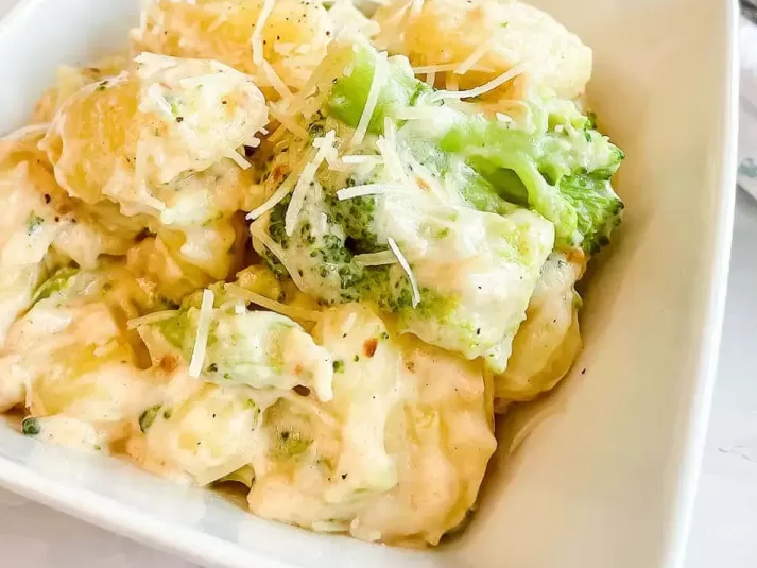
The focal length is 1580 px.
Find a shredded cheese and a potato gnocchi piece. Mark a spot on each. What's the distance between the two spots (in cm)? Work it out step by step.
Shredded cheese: at (307, 181), depth ~ 24.1 cm
Potato gnocchi piece: at (379, 439), depth ~ 23.6 cm
Offset across the image ~ 4.0 cm
Depth offset = 24.1 - 23.6 = 0.5 cm
Total distance = sqrt(offset across the image**2 + depth offset**2) = sqrt(4.0**2 + 0.5**2) = 4.0 cm
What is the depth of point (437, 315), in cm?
23.4
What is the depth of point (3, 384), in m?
0.249
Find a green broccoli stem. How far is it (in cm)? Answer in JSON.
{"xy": [361, 86], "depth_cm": 24.4}
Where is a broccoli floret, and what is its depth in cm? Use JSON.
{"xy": [548, 171], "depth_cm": 25.2}
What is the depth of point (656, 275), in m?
0.246
